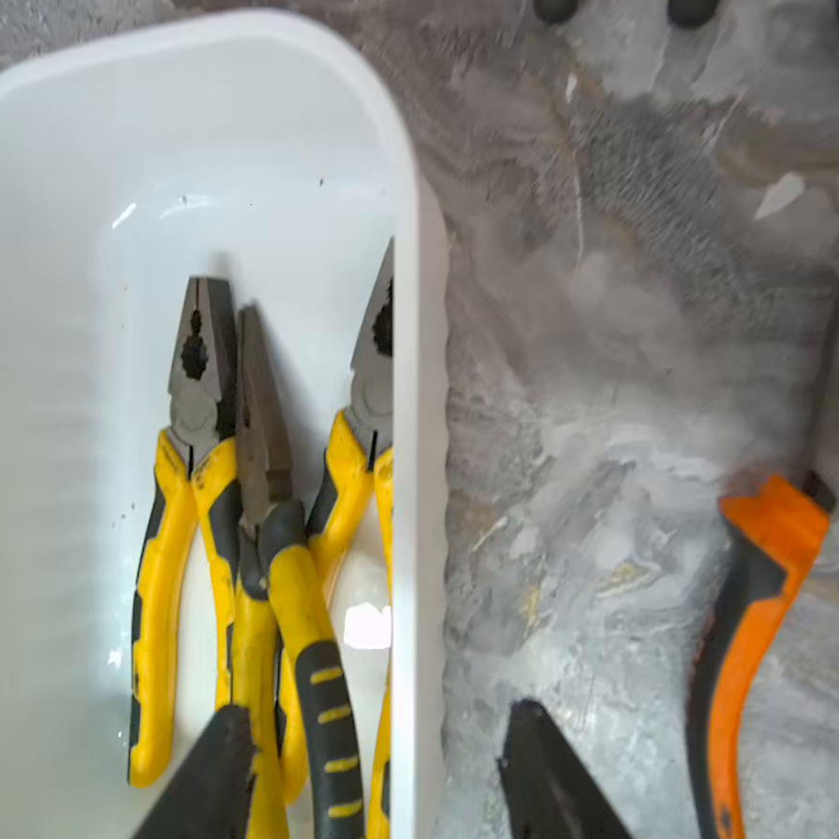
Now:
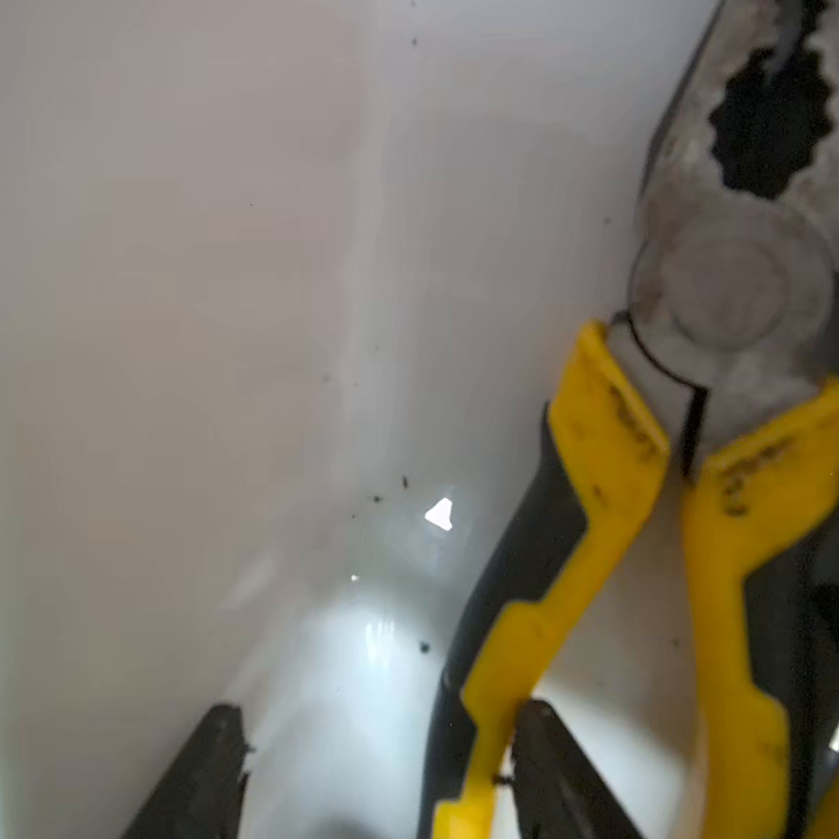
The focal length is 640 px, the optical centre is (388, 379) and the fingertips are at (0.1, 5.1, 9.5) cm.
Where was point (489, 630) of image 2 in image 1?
[144, 555]
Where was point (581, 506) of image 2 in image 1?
[168, 503]
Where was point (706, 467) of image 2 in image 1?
[194, 474]
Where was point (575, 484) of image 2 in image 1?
[167, 495]
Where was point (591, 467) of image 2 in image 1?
[170, 488]
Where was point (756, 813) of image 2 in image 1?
[226, 609]
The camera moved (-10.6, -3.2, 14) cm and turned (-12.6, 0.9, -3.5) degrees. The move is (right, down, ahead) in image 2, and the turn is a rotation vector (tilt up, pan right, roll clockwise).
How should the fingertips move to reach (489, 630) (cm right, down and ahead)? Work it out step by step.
Match in image 1: (144, 555)
Lens distortion: small
Corrected for the turn = (144, 555) rotated by (12.6, -0.9, 3.5) degrees = (135, 396)
Disparity in x = 135 - 489 = -354 px
Pixels from centre = 135 - 388 = -253 px
Depth = (focal length * move right - pixels from centre * move ahead) / disparity = (640 * (-10.6) - (-253) * 14) / (-354) = (-6784 - (-3542)) / (-354) = -3242 / (-354) = 9.2 cm
Right of the camera: about 1.5 cm
Down from the camera: about 3.4 cm
Offset = (right, down, depth) - fingertips = (1.5, 3.4, 9.2) - (0.1, 5.1, 9.5) = (1.4, -1.7, -0.3) cm
Would closing now pinch that exact spot? maybe
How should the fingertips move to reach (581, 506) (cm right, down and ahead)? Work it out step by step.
Match in image 1: (168, 503)
Lens distortion: small
Corrected for the turn = (168, 503) rotated by (12.6, -0.9, 3.5) degrees = (157, 347)
Disparity in x = 157 - 581 = -424 px
Pixels from centre = 157 - 388 = -231 px
Depth = (focal length * move right - pixels from centre * move ahead) / disparity = (640 * (-10.6) - (-231) * 14) / (-424) = (-6784 - (-3234)) / (-424) = -3550 / (-424) = 8.4 cm
Right of the camera = (x - centre x) * depth / focal length = (581 - 388) * 8.4 / 640 = 2.5 cm
Down from the camera = (y - centre y) * depth / focal length = (506 - 379) * 8.4 / 640 = 1.7 cm
Offset = (right, down, depth) - fingertips = (2.5, 1.7, 8.4) - (0.1, 5.1, 9.5) = (2.4, -3.4, -1.1) cm
Would closing now pinch that exact spot? no
